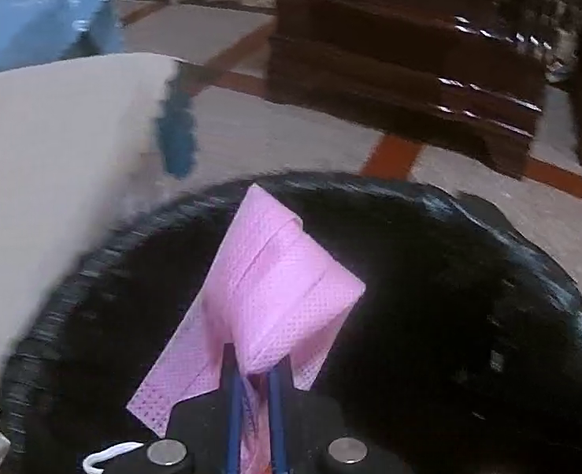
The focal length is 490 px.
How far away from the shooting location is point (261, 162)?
124.2 cm

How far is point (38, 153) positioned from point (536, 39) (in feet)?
3.645

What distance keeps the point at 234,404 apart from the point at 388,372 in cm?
31.2

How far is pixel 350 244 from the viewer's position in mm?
334

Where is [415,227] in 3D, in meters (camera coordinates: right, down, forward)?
(0.083, -0.006, 0.315)

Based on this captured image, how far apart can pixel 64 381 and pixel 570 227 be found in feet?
3.900

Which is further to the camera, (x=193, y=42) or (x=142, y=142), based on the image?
(x=193, y=42)

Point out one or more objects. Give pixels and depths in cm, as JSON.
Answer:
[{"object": "pink face mask", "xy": [269, 304], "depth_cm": 11.9}]

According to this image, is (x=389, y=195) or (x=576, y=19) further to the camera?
(x=576, y=19)

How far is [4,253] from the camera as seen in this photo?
12.75 inches

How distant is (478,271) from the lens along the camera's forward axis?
29.5 cm

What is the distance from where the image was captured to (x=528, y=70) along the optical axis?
3.417 ft

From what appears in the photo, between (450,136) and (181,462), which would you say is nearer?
(181,462)

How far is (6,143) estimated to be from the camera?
0.431 meters

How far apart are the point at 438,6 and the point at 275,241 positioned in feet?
4.328

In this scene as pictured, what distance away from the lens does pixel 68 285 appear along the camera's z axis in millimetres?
264

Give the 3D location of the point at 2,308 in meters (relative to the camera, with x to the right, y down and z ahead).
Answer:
(-0.196, 0.050, 0.287)

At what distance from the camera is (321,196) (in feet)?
1.059
